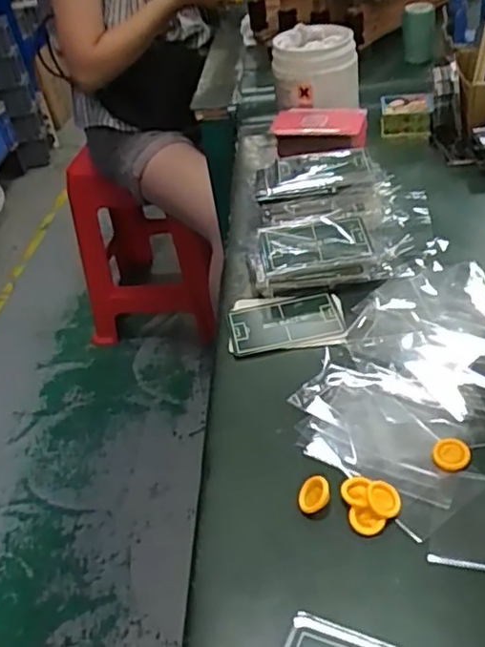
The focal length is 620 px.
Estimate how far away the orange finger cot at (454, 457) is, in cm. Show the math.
Endpoints: (431, 455), (471, 455)
Real size ≈ 2.3 cm
Size in the image = 471 − 431 = 40 px
Distance = focal length × real size / size in the image = 620 × 2.3 / 40 = 35.6 cm
